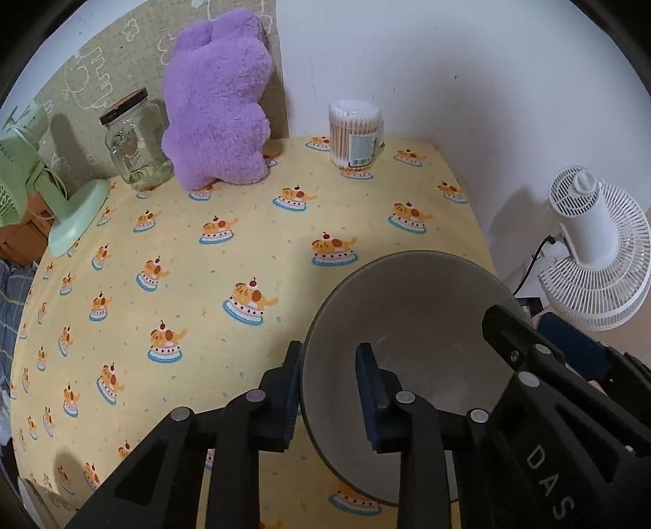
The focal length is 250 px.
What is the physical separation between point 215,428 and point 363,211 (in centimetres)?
21.5

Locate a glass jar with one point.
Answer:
(134, 142)

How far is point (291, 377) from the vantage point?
0.091m

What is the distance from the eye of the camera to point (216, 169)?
0.744 feet

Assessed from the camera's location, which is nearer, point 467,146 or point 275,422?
point 275,422

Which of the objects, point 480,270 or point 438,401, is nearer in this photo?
point 480,270

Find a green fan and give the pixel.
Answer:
(24, 179)

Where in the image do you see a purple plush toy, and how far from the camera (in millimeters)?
[219,118], 185 millimeters

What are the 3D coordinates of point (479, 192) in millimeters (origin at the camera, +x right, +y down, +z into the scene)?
(291, -176, 395)

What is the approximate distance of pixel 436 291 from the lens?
0.136 m

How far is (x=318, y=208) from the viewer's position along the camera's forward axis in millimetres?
234

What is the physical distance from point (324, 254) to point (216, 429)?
164mm

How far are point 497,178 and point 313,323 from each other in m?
0.462

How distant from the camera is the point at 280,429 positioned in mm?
67

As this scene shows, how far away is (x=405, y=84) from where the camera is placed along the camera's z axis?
0.239m

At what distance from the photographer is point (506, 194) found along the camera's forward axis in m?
0.387

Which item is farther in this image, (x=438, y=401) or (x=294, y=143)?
(x=294, y=143)

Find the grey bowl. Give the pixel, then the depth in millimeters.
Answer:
[411, 309], 143 millimeters

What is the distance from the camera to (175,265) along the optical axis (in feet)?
0.680

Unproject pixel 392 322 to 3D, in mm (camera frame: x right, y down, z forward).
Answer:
(38, 23, 145)

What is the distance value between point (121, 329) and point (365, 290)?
226 mm
